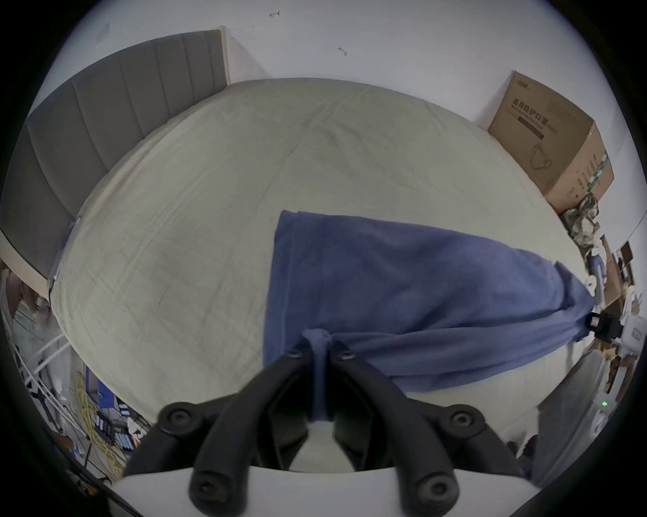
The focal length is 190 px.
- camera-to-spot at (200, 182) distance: 0.204 m
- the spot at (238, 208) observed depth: 0.184 m
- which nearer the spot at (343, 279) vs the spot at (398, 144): the spot at (343, 279)
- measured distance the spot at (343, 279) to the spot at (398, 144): 0.290 m
